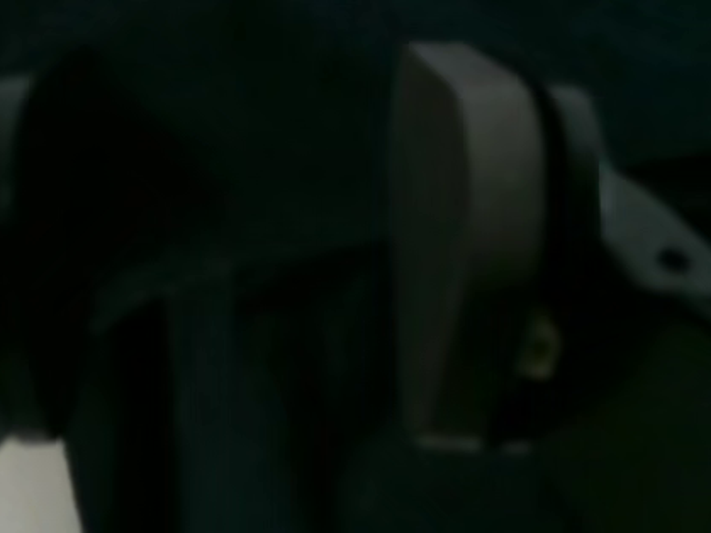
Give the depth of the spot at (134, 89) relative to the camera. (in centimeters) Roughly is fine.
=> About 13 cm
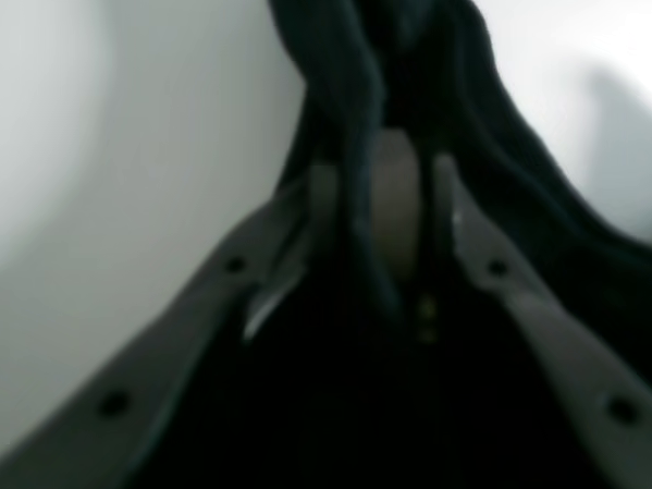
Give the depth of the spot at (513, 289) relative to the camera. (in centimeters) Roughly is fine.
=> About 8 cm
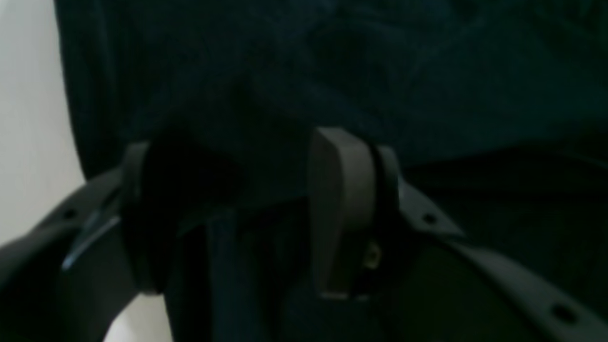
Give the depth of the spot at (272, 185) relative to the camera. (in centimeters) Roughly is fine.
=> About 13 cm
